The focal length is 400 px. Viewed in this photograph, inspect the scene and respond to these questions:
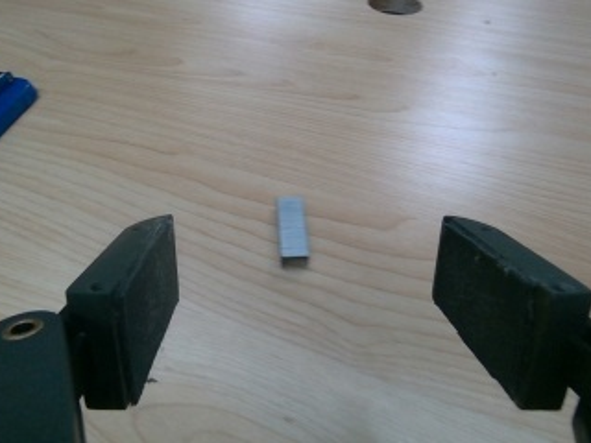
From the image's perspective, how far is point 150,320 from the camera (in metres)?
0.08

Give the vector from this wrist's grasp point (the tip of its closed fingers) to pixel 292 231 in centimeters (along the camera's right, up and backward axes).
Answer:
(-0.4, 0.2, -7.5)

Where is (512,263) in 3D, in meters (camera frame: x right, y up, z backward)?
(0.041, -0.008, -0.078)

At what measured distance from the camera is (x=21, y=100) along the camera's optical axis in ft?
0.81

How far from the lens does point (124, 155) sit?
0.23 metres

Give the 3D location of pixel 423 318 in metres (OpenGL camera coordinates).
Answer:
(0.053, -0.040, -0.170)

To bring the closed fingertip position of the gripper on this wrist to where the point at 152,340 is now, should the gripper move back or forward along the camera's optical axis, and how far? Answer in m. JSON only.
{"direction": "back", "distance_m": 0.032}

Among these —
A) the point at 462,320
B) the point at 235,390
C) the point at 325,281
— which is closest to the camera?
the point at 462,320

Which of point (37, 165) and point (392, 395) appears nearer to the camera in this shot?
point (392, 395)

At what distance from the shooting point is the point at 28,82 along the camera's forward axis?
10.04 inches

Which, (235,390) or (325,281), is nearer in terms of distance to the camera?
(235,390)

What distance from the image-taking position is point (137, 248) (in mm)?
80

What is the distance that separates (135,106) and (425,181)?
18.9 centimetres

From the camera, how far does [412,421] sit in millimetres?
144

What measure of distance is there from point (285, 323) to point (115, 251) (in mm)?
99

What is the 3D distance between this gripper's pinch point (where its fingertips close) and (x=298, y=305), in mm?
65

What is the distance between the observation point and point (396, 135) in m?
0.25

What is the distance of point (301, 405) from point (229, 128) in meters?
0.17

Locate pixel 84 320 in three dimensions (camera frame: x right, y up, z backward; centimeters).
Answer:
(-3.5, -1.6, -6.4)

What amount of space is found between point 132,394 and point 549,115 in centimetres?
29.2

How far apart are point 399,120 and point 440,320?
0.14 metres

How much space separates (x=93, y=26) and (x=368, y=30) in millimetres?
233

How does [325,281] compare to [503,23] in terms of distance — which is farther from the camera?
[503,23]

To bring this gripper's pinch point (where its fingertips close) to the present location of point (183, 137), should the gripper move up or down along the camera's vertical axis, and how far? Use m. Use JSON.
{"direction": "up", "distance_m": 0.057}

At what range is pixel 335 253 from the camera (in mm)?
189

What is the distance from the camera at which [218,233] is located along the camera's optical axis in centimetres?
19.5

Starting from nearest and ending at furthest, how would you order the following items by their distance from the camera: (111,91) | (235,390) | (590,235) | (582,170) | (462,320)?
1. (462,320)
2. (235,390)
3. (590,235)
4. (582,170)
5. (111,91)
